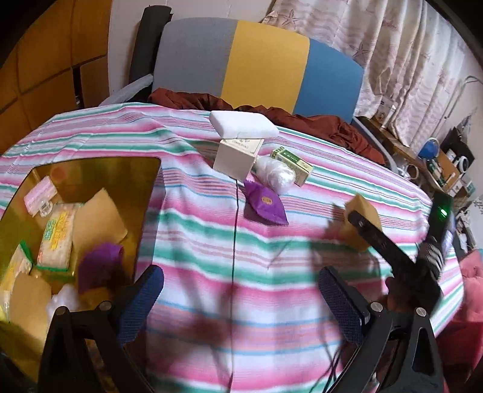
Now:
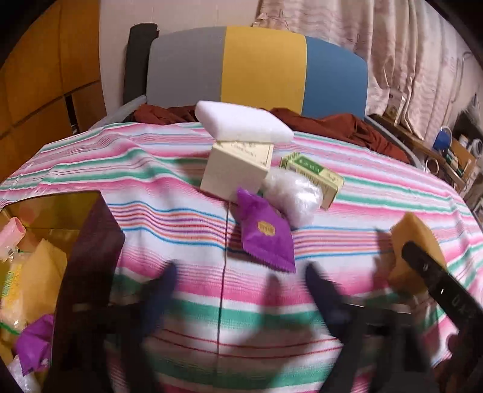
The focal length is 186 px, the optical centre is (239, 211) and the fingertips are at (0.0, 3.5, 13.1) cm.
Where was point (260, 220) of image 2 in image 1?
[262, 196]
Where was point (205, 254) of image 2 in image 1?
[226, 202]
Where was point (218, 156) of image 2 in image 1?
[223, 148]
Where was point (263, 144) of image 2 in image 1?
[255, 139]
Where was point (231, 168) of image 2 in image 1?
[232, 156]
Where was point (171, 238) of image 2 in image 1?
[201, 192]
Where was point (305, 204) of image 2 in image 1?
[284, 180]
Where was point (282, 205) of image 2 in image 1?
[269, 180]
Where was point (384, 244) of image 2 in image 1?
[338, 215]
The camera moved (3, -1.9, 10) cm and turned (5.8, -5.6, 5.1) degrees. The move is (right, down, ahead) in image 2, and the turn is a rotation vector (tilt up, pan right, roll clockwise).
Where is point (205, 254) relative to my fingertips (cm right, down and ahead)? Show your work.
Same point in image 1: (226, 202)
Lens distortion: small
Without the rotation = (226, 202) rotated by (-5.8, 5.6, -5.1) degrees = (244, 221)
Parallax in x = 244 - 205 = 39 px
Pixels from centre = 244 - 239 = 5 px
Depth = (focal length · move right - pixels from centre · move ahead) / parallax = (186 · 3 - 5 · 10) / 39 = (558 - 50) / 39 = 508 / 39 = 13.0 cm
Right of the camera ≈ -2.5 cm
Down from the camera ≈ 3.1 cm
From the fingertips = (right, down, depth) - fingertips = (-2.5, 3.1, 13.0) - (0.0, 3.5, 13.1) = (-2.5, -0.4, -0.1) cm
Would closing now pinch that exact spot? maybe
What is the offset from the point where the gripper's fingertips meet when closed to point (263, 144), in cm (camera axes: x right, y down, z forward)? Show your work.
Same point in image 1: (255, 139)
Lens distortion: too large to triangulate
Depth ≈ 17.0 cm
Right of the camera ≈ 2.3 cm
Down from the camera ≈ -6.5 cm
From the fingertips = (right, down, depth) - fingertips = (2.3, -6.5, 17.0) - (0.0, 3.5, 13.1) = (2.3, -10.0, 3.9) cm
Would closing now pinch that exact spot? no
